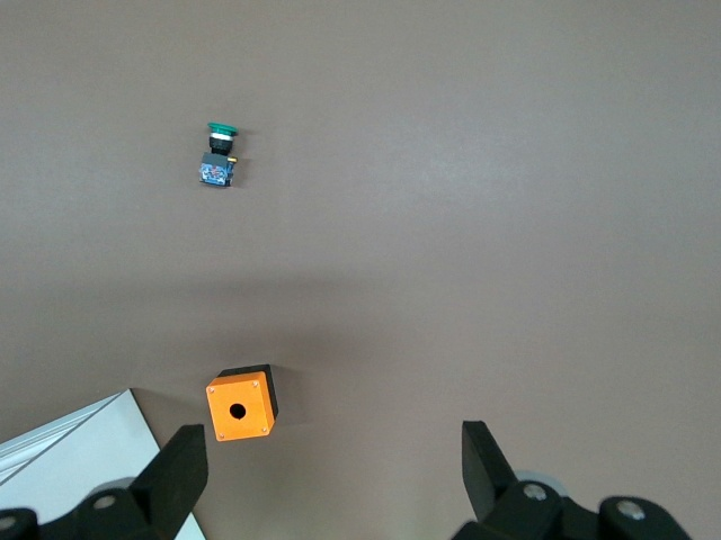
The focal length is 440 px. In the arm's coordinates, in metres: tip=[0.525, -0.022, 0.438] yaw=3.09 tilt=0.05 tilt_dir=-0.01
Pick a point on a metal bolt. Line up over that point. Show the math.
Metal bolt: at (626, 506)
Where the gripper would land: (367, 276)
Error right in the image ≈ 0.072 m
Error up in the image ≈ 0.015 m (measured parallel to the ground, though from here the point appears below the landing spot)
Image right, in the arm's axes = (cos(yaw), sin(yaw)) = (cos(3.09), sin(3.09)) = (-0.999, 0.052)
Image up, in the arm's axes = (-sin(yaw), cos(yaw)) = (-0.052, -0.999)
Move = error right * image right + error up * image up = 0.072 * (-0.999, 0.052) + 0.015 * (-0.052, -0.999) = (-0.073, -0.011) m
Target = tip + move = (0.525, -0.022) + (-0.073, -0.011) = (0.452, -0.033) m
Distance to move = sqrt((-0.073)^2 + (-0.011)^2) = 0.074 m
Already lined up (within 0.02 m)? 0.074 >= 0.02, so no
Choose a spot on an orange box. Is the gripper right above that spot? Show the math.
Orange box: at (241, 394)
Where the gripper would land: (367, 276)
Error right in the image ≈ -0.166 m
Error up in the image ≈ -0.146 m
Image right, in the arm's axes = (cos(yaw), sin(yaw)) = (cos(3.09), sin(3.09)) = (-0.999, 0.052)
Image up, in the arm's axes = (-sin(yaw), cos(yaw)) = (-0.052, -0.999)
Move = error right * image right + error up * image up = -0.166 * (-0.999, 0.052) + (-0.146) * (-0.052, -0.999) = (0.173, 0.137) m
Target = tip + move = (0.525, -0.022) + (0.173, 0.137) = (0.698, 0.115) m
Distance to move = sqrt(0.173^2 + 0.137^2) = 0.221 m
Lined up (within 0.02 m)? 0.221 >= 0.02, so no
